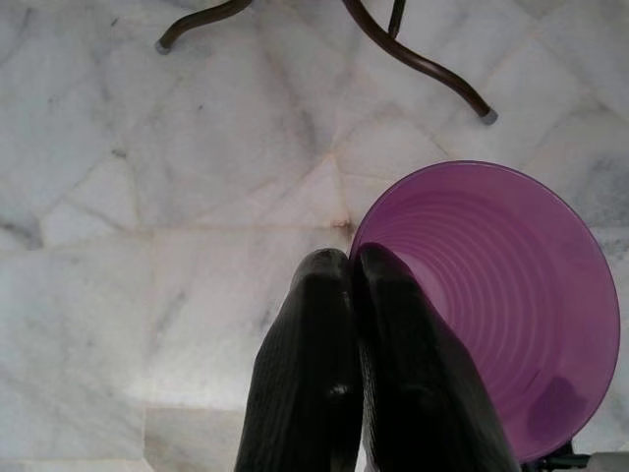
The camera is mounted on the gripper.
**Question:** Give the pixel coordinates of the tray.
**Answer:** tray not found

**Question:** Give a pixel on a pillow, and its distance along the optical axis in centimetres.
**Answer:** not found

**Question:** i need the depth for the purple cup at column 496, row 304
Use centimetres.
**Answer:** 13.7 centimetres

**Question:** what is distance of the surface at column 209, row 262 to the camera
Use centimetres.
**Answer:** 70.8 centimetres

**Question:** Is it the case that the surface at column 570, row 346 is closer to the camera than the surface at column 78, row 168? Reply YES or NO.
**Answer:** YES

